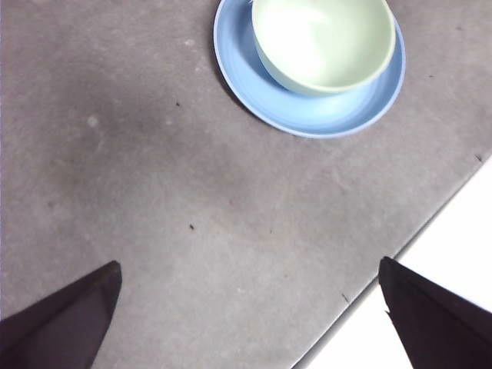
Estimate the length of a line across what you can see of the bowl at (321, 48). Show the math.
Physical span ≈ 13.3 cm
Edges: (256, 47), (393, 47)
Span in pixels = 393 - 256 = 137 px
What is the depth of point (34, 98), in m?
0.327
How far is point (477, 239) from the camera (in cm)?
36.8
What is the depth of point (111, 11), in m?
0.356
